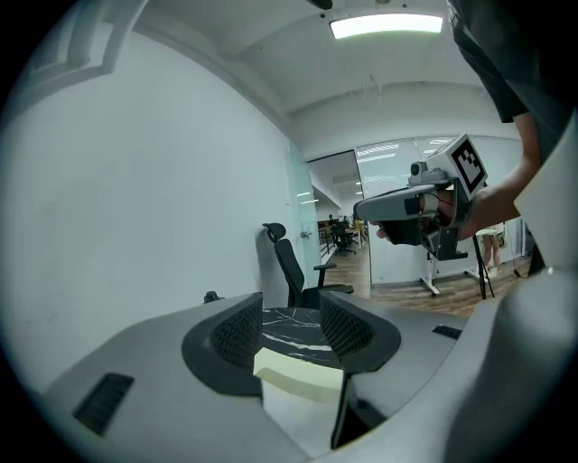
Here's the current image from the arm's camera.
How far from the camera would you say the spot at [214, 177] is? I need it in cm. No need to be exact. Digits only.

84

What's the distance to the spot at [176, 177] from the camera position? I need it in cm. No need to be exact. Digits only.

61

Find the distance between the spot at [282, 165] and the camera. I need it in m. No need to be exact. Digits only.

1.77

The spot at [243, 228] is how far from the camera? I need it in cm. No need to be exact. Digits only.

105

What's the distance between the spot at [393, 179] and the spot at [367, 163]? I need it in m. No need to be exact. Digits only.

0.51

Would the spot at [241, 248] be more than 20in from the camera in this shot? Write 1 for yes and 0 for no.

1

